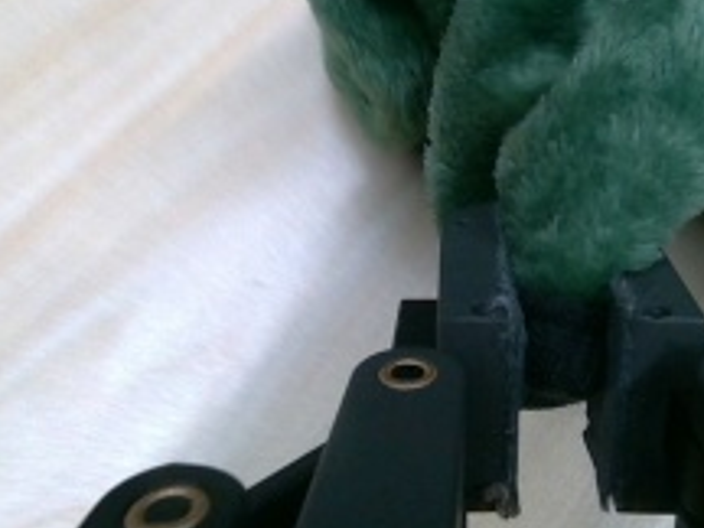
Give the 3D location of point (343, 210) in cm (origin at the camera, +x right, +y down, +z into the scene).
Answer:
(-0.1, -1.2, 16.0)

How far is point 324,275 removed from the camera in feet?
0.511

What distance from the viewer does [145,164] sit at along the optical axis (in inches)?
6.65

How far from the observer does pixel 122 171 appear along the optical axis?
0.169 meters

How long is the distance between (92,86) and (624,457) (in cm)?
14.9

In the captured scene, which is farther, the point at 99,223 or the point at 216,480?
the point at 99,223

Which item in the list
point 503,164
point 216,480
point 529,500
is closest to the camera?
point 216,480

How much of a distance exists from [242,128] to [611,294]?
10.9 centimetres

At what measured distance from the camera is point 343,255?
15.7cm

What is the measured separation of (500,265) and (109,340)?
0.098 metres

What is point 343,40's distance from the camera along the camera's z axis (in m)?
0.130

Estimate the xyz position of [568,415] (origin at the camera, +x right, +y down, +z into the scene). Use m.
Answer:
(0.043, 0.030, 0.137)

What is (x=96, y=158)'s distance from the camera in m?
0.171

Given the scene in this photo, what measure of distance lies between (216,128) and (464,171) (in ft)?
0.252

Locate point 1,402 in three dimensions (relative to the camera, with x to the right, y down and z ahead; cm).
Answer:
(-6.8, 2.7, 15.5)

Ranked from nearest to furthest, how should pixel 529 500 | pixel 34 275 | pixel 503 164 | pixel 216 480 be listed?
pixel 216 480 → pixel 503 164 → pixel 529 500 → pixel 34 275

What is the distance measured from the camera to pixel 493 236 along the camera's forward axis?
0.304 ft

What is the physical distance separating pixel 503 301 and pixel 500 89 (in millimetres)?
35

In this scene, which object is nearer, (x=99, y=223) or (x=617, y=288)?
(x=617, y=288)

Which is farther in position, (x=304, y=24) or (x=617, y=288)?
(x=304, y=24)

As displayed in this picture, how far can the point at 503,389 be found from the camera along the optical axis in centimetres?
8.0

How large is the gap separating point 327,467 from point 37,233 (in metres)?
0.126

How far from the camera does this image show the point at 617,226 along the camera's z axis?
0.268 ft
